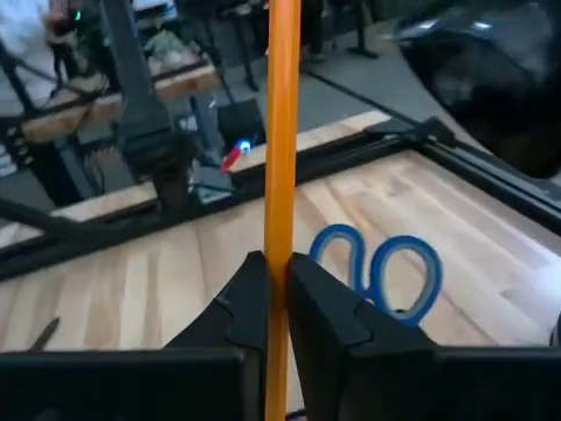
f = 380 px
In camera coordinates, pixel [140, 241] has a depth of 53.1 centimeters.
In camera coordinates, pixel [466, 299] has a depth of 35.1 centimeters.
In camera coordinates, pixel [83, 323] has a depth of 41.2 centimeters.
In camera coordinates, pixel [255, 178] has a depth of 58.3 centimeters.
